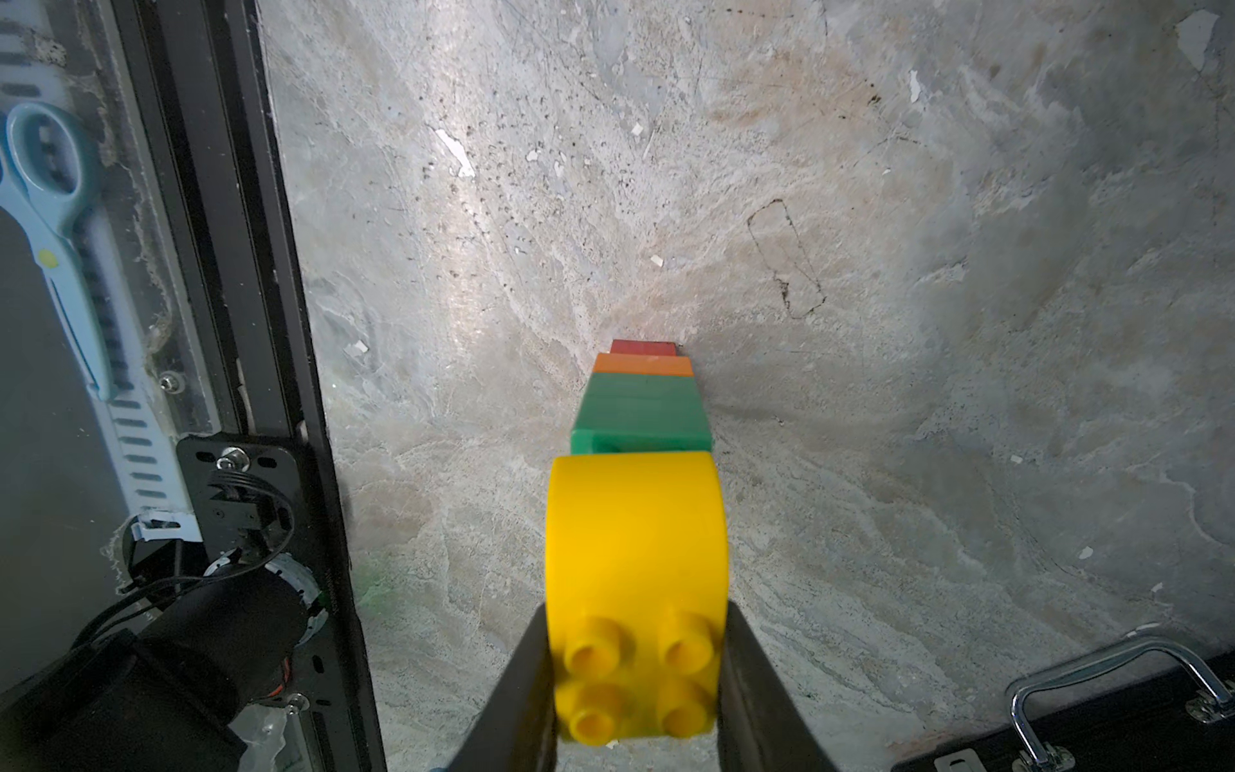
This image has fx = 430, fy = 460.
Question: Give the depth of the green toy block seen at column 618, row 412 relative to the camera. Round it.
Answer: 11 centimetres or so.

